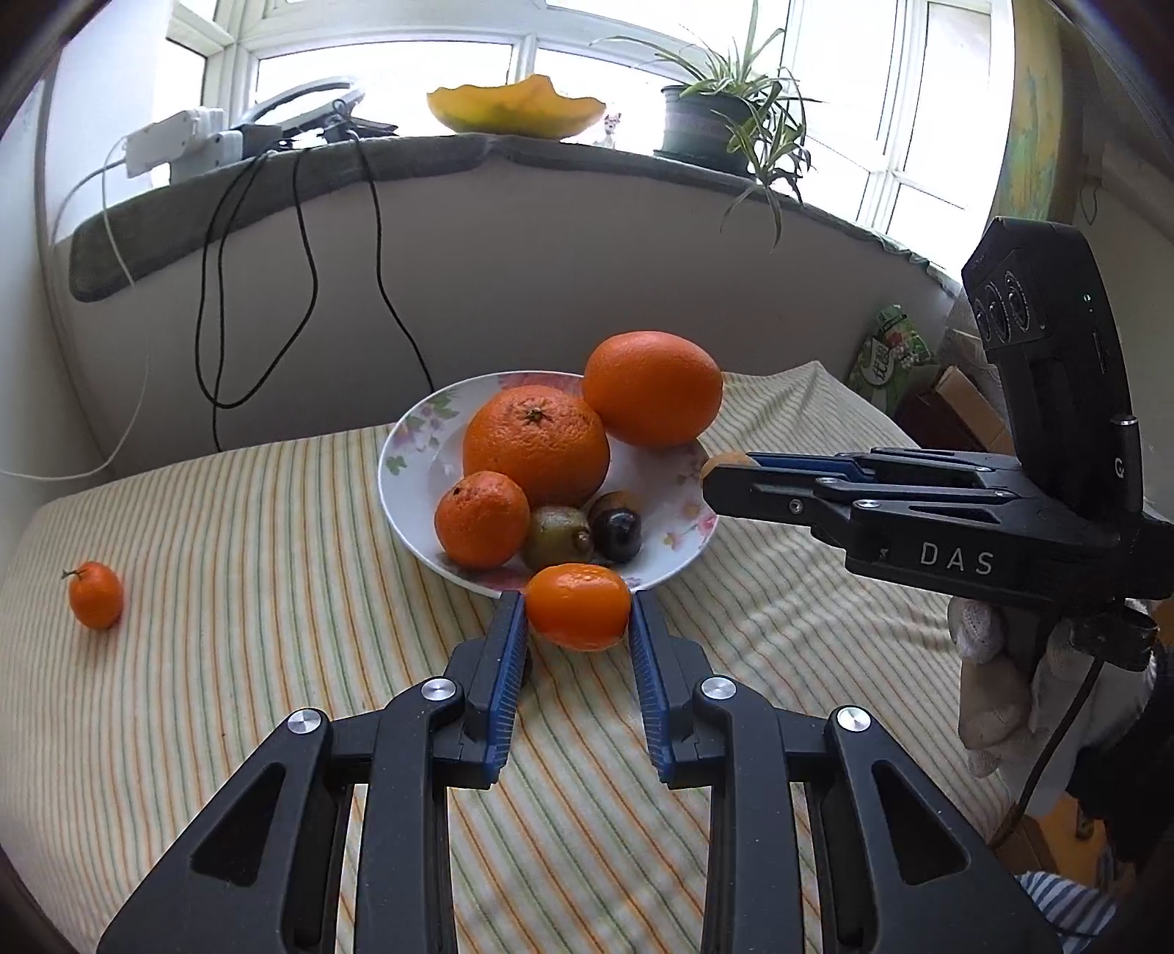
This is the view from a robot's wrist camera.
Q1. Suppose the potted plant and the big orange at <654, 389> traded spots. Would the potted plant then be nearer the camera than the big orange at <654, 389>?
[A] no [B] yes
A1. B

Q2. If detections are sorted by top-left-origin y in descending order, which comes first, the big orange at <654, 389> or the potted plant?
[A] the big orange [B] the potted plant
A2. A

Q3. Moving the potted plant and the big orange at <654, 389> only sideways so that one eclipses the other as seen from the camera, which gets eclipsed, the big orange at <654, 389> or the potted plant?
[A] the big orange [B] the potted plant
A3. B

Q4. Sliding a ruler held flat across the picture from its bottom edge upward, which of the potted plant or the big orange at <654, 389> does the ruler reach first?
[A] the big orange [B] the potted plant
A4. A

